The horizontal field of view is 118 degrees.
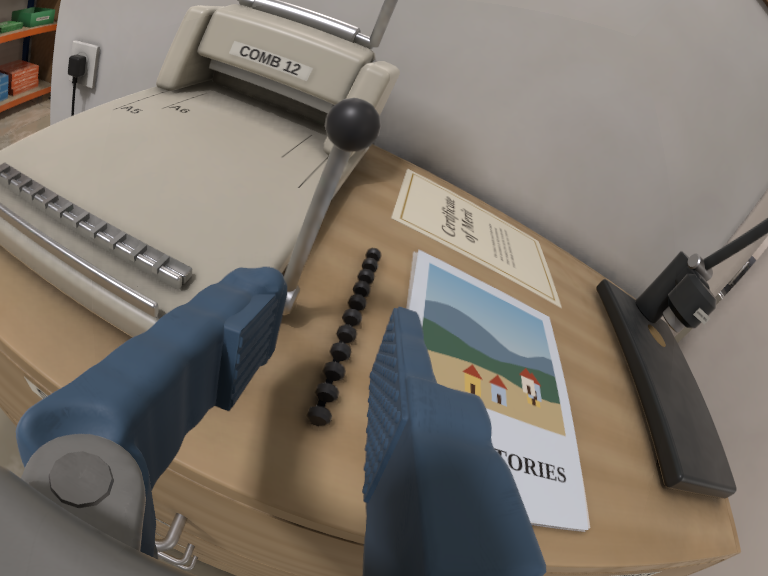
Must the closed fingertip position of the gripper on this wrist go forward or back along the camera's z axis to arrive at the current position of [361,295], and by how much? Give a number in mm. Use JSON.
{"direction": "forward", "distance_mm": 89}

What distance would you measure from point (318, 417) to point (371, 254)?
0.143 metres

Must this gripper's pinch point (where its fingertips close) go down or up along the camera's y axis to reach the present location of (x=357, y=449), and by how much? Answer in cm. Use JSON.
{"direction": "down", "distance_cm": 5.8}

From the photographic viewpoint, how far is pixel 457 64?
41.3cm

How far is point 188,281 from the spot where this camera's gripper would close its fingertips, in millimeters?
98

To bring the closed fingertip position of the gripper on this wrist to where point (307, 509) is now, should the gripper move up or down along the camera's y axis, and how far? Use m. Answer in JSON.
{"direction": "down", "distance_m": 0.074}

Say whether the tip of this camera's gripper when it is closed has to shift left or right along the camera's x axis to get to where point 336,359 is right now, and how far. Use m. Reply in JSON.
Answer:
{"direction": "left", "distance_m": 0.025}

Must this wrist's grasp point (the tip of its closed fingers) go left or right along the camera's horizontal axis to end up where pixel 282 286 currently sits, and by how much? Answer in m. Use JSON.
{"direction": "left", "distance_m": 0.032}

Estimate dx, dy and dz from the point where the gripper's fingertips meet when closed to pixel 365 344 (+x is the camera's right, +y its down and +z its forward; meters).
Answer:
(-0.009, 0.013, 0.078)

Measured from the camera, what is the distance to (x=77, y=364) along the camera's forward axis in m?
0.129

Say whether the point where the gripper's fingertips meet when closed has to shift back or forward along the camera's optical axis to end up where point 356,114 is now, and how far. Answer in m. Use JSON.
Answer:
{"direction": "back", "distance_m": 0.019}

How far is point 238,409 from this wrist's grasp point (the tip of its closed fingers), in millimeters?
76

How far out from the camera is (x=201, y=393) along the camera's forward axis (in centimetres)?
8.3

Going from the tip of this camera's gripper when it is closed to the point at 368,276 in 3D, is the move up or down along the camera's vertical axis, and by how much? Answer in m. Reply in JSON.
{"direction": "up", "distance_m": 0.029}

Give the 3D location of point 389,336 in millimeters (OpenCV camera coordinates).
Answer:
(2, 16, 123)

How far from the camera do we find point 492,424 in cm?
21.2

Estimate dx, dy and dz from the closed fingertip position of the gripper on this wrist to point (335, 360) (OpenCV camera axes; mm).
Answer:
(-25, 19, 58)

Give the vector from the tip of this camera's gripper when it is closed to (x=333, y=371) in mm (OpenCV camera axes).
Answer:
(-24, 22, 42)
